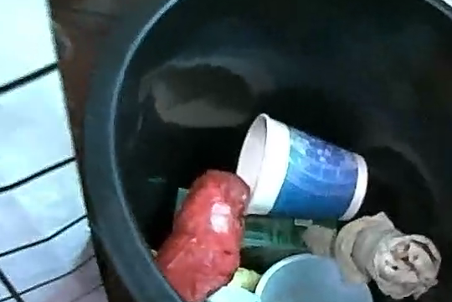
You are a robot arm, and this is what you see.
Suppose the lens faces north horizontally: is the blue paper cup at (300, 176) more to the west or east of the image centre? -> east
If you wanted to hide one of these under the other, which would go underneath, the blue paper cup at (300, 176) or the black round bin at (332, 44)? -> the blue paper cup
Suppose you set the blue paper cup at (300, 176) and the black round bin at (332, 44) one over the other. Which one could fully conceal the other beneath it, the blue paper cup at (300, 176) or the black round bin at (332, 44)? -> the black round bin
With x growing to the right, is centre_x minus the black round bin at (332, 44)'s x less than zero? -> yes
